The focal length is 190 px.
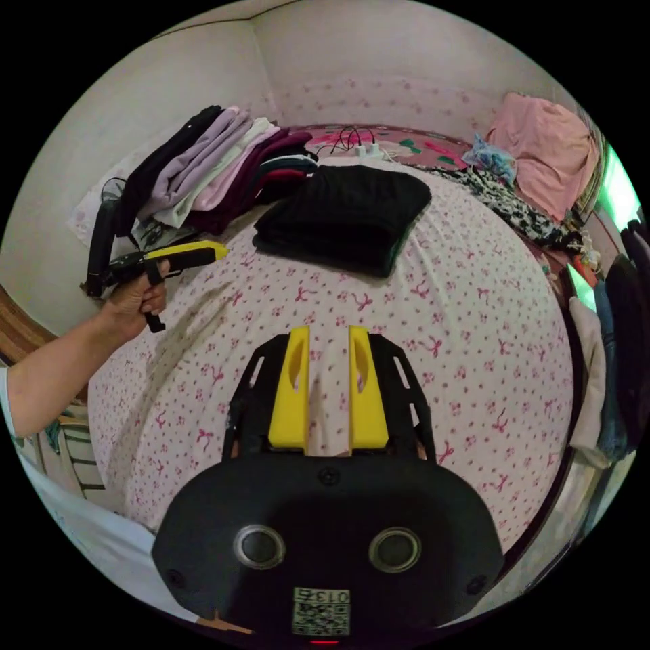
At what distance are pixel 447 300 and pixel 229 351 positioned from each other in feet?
1.044

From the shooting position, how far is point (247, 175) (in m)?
0.303

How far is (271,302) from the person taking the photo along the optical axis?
0.893 ft

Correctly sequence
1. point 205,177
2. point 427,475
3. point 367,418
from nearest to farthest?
point 427,475 < point 367,418 < point 205,177

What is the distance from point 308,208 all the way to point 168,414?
408 millimetres

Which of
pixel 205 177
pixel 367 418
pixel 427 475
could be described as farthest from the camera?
pixel 205 177

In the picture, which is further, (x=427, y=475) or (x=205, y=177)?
(x=205, y=177)

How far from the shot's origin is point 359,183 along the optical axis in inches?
13.29

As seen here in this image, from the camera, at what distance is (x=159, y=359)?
0.869ft

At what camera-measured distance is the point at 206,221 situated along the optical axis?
12.56 inches

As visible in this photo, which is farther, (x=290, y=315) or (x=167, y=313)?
(x=167, y=313)

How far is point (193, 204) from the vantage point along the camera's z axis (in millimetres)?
268

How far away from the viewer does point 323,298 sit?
0.860 feet

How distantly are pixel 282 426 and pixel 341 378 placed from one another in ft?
0.511

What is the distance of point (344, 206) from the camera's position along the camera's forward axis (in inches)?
10.94

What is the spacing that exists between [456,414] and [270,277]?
323 mm

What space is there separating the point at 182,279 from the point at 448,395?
52.1cm

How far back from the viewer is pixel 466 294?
232mm

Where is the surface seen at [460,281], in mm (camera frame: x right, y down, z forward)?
(206, -73, 242)

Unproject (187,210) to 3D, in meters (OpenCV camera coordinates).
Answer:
(-0.264, -0.227, 0.262)

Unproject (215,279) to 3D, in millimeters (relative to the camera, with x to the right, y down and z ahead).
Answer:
(-209, -94, 317)

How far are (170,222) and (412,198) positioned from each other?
1.600ft
